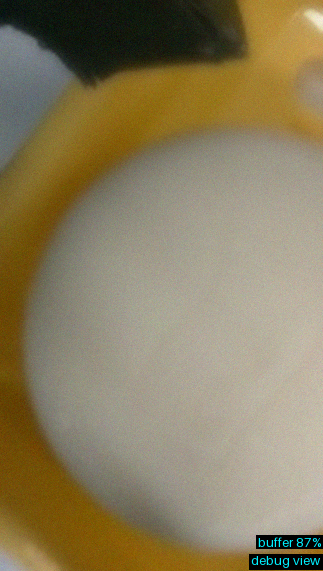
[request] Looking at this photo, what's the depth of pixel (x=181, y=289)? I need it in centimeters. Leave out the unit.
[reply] 10.3
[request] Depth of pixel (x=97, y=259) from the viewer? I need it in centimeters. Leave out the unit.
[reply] 10.5
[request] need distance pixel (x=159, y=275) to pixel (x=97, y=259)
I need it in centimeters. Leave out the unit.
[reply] 1.0
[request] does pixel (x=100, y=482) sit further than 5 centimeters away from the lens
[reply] Yep
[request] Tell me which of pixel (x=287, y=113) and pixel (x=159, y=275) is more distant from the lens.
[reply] pixel (x=287, y=113)
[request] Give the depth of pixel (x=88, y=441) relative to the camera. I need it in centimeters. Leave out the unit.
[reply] 10.5
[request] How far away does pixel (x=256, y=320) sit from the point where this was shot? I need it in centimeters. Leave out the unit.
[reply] 10.2
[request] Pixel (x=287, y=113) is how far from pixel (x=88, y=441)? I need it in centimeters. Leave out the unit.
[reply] 8.0
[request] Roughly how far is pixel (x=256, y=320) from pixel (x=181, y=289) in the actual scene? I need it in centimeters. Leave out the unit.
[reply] 1.2
